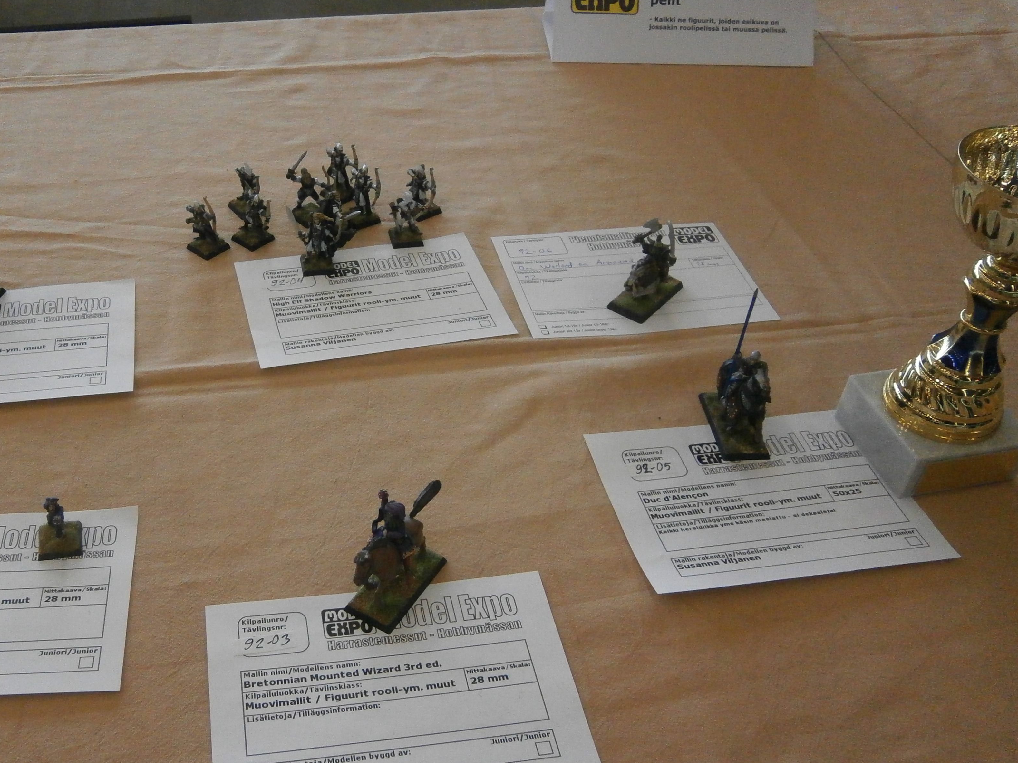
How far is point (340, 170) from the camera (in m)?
0.668
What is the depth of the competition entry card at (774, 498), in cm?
52.2
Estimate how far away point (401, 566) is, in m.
0.444
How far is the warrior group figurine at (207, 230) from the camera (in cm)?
65.0
